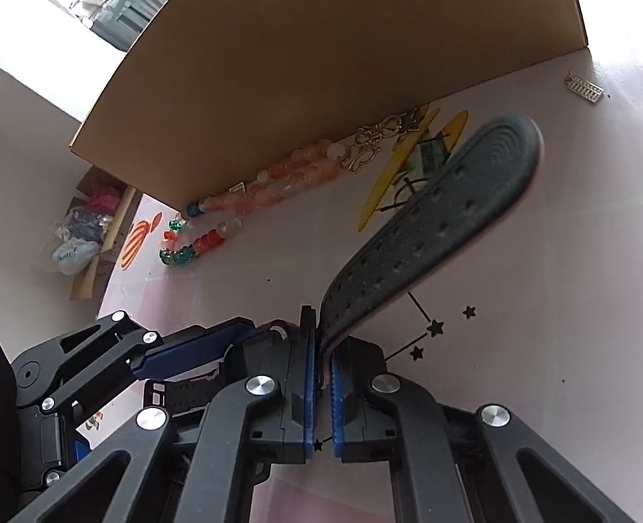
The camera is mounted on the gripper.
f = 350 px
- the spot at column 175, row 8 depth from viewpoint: 100mm
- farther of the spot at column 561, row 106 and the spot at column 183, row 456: the spot at column 561, row 106
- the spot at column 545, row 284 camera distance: 85mm
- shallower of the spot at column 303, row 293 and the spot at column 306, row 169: the spot at column 303, row 293
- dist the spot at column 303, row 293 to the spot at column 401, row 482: 102mm
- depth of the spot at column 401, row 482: 58mm
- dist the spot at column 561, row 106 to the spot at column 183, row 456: 155mm
